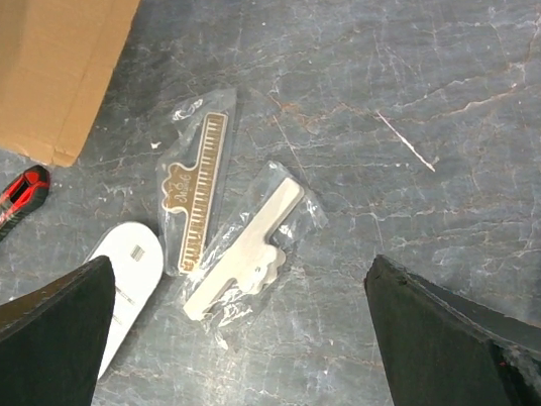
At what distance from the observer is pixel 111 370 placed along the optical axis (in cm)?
39.8

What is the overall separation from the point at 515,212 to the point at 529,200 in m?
0.01

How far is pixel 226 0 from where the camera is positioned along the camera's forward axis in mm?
432

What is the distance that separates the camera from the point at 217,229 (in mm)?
390

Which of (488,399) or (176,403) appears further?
(176,403)

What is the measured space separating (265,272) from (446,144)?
0.578 ft

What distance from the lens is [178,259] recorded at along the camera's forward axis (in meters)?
0.39

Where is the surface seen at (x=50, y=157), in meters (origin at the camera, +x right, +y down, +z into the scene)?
(-0.167, -0.035, 0.323)

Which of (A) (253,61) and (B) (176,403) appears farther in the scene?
(A) (253,61)

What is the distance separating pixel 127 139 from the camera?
0.44 meters

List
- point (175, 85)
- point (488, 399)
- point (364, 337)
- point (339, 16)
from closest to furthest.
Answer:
1. point (488, 399)
2. point (364, 337)
3. point (339, 16)
4. point (175, 85)

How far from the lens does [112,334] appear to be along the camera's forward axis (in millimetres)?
385

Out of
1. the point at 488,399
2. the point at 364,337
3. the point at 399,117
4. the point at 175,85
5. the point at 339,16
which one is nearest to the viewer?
the point at 488,399

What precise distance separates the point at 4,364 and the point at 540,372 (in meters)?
0.09

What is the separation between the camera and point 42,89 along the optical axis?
0.32 meters

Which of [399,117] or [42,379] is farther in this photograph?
[399,117]

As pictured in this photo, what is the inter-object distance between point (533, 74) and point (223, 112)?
0.25m

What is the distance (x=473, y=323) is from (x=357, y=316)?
0.27 metres

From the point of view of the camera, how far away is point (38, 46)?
32.0 centimetres

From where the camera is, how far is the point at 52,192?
1.486 ft

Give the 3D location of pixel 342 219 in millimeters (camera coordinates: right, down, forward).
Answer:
(59, 14, 363)

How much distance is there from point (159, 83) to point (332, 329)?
288 mm

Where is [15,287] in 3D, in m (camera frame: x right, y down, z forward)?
(-0.272, 0.090, 0.446)
